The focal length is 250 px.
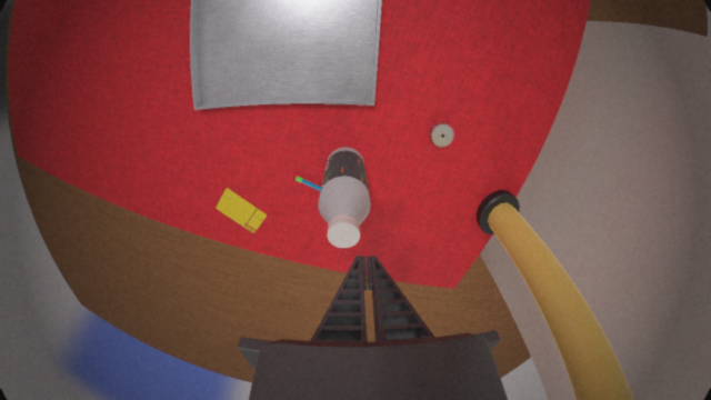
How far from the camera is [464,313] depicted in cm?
210.3

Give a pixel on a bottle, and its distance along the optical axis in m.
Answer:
[344, 197], 0.248 m

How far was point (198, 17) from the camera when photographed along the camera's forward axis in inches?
9.46

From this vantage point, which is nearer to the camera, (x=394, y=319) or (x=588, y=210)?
(x=394, y=319)

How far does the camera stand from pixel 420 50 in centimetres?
28.8

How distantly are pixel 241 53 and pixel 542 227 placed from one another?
713 mm

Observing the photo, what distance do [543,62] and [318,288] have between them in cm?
186.5

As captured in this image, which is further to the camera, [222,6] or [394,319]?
[222,6]

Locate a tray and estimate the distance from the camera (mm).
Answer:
[283, 51], 283 mm

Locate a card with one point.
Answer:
(240, 210)

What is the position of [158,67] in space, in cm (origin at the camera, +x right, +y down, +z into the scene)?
(-31.5, -21.2, 27.1)

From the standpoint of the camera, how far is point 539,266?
0.26 m

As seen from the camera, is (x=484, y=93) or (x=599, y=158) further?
(x=599, y=158)

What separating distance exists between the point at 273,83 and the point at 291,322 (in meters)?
2.24

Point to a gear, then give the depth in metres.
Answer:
[443,131], 0.338 metres

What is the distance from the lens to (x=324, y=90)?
0.31 meters

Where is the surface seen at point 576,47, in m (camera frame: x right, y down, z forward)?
(0.389, -0.270, 0.257)

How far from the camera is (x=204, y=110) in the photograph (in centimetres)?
31.8

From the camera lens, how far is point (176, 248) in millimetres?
1606

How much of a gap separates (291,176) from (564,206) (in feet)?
1.95

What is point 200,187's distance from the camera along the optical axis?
38.4 cm
